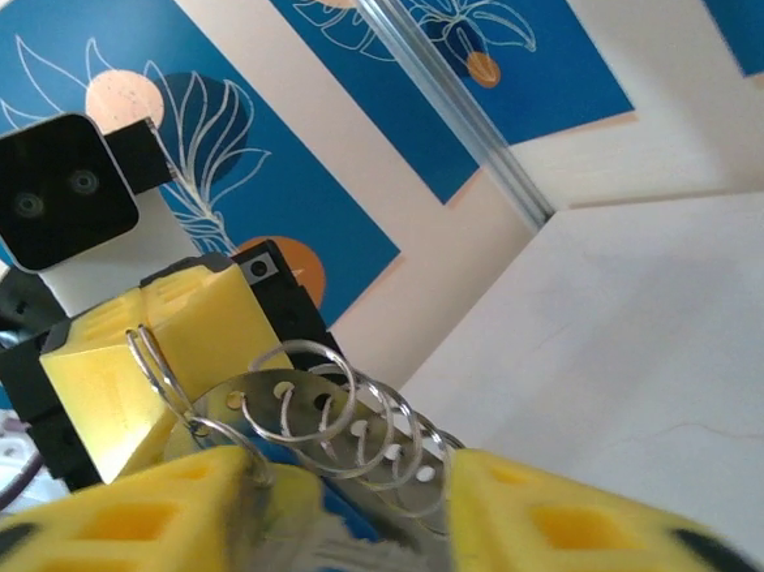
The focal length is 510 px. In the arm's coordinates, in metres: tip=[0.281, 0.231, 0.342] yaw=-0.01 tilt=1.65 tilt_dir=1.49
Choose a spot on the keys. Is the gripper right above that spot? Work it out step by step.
Keys: at (367, 558)
Going straight down, the gripper lands at: (351, 470)
Offset right in the image ≈ -0.012 m, after correcting for the viewing angle (in raw pixels, the point is right of the landing spot)
Offset up in the image ≈ 0.001 m
Image right, in the arm's axes = (cos(yaw), sin(yaw)) = (cos(-0.01), sin(-0.01)) = (1.000, -0.010)
Image up, in the arm's axes = (-sin(yaw), cos(yaw)) = (0.010, 1.000)
Move = offset right * image right + offset up * image up = -0.012 * (1.000, -0.010) + 0.001 * (0.010, 1.000) = (-0.012, 0.001) m
Goal = tip + move = (0.281, 0.231) + (-0.012, 0.001) = (0.269, 0.232) m
Length of the move = sqrt((-0.012)^2 + 0.001^2) = 0.012 m
Lined up (within 0.02 m)? 0.012 < 0.02, so yes
